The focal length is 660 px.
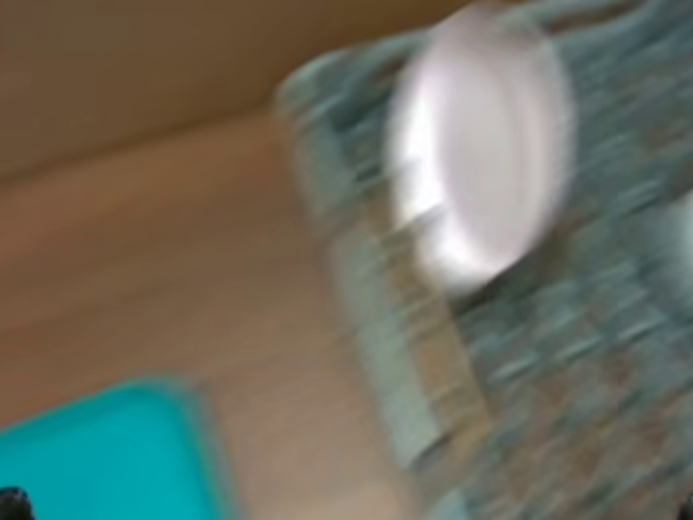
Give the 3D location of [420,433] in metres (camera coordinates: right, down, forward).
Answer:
(0.052, 0.121, 0.455)

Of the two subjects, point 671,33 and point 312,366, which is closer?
point 312,366

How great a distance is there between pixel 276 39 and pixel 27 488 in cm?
42.0

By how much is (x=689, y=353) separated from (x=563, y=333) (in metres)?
0.095

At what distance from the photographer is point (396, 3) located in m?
0.600

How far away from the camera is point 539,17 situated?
573mm

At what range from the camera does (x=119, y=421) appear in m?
0.510

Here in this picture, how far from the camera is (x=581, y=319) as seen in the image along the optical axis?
1.709 ft

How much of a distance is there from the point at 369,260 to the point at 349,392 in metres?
0.105

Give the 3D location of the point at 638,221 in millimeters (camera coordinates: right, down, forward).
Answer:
(249, -33, 560)

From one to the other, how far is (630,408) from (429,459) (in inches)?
6.11

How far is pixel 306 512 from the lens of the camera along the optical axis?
47.1 centimetres

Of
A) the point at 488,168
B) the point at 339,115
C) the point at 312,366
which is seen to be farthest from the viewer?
the point at 339,115

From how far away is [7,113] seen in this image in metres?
0.567

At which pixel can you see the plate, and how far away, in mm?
[480, 135], 469 mm

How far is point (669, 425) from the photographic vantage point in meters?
0.476

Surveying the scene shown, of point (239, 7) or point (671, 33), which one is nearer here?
point (239, 7)

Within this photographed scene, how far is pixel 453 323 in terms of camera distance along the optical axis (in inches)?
20.71
